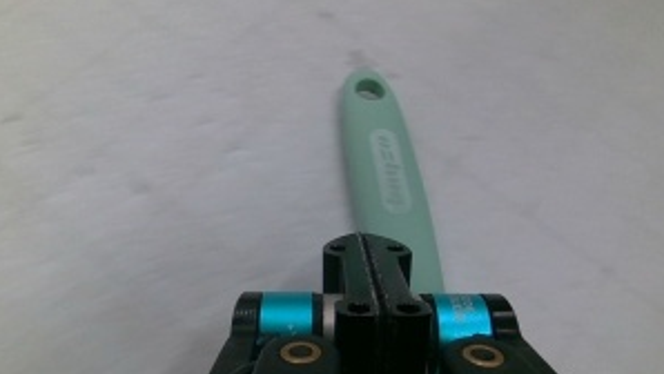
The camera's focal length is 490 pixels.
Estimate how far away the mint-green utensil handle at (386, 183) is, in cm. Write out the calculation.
True size ≈ 1.9 cm
Endpoints: (348, 192), (420, 176)
Apparent size = √((420 - 348)² + (192 - 176)²) = 74 px
Depth = focal length · true size / apparent size = 490 · 1.9 / 74 = 12.6 cm
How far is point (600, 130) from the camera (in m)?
0.143
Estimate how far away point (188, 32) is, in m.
0.140
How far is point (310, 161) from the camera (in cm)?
12.7
